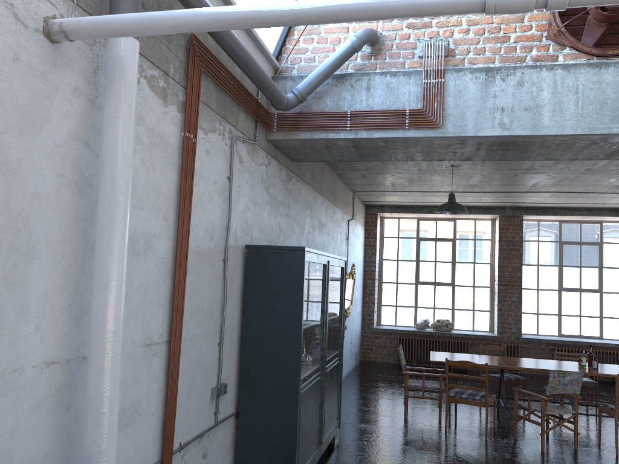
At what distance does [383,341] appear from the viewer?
13.3 metres

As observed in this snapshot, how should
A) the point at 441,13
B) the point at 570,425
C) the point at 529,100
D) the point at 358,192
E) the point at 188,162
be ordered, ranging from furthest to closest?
the point at 358,192
the point at 570,425
the point at 529,100
the point at 188,162
the point at 441,13

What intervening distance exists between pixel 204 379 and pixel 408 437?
380 cm

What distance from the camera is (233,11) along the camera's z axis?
221cm

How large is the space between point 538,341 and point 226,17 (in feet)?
39.8

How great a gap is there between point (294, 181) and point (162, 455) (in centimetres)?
385

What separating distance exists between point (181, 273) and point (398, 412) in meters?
5.72

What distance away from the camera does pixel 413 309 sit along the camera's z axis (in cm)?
1394

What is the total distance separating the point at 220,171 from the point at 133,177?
1.30 metres

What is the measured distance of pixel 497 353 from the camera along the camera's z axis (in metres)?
12.7

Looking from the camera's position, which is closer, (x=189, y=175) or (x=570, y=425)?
(x=189, y=175)

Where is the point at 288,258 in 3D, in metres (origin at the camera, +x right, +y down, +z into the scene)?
(-0.19, 0.24, 4.82)

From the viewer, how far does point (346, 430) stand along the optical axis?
7165 millimetres

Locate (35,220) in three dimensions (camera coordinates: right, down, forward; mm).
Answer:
(-1215, -50, 2377)

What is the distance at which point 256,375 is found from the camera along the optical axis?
479cm

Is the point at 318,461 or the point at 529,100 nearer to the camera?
the point at 529,100

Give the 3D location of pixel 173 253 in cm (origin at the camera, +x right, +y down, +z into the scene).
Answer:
(-92, 15, 365)

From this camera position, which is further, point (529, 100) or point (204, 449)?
point (529, 100)

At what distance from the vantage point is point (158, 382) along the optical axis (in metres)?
3.49

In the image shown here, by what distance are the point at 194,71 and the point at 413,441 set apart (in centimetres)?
530

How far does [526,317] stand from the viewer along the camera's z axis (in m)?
13.3

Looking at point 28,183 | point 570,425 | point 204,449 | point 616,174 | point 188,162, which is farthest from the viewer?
point 616,174

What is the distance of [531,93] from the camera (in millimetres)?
4985
